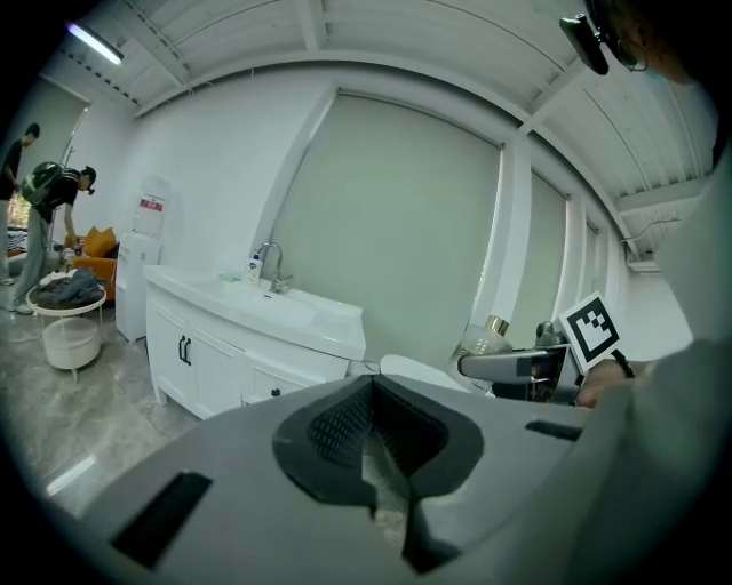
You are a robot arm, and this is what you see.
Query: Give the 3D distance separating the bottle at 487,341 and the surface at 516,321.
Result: 57.8 inches
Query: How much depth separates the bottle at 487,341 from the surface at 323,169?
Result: 36.9 inches
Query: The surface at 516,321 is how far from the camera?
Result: 45.3 inches
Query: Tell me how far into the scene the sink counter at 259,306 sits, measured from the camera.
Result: 34.0 inches
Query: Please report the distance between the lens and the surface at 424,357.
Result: 48.7 inches
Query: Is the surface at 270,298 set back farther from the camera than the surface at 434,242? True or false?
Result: False
